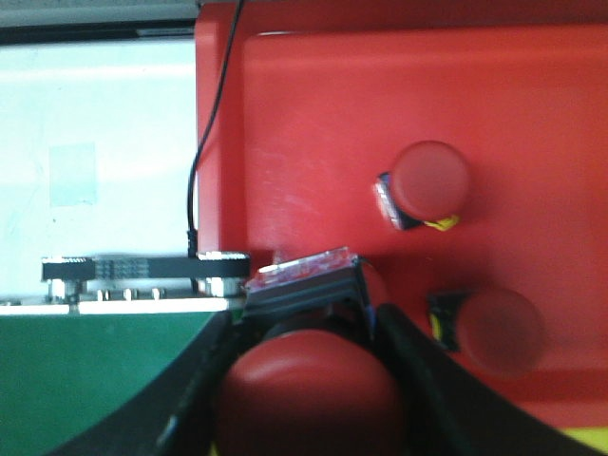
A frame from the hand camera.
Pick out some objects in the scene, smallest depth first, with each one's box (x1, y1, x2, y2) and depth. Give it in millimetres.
1. red plastic tray: [196, 1, 608, 428], 301 mm
2. black metal bar: [0, 19, 195, 46], 313 mm

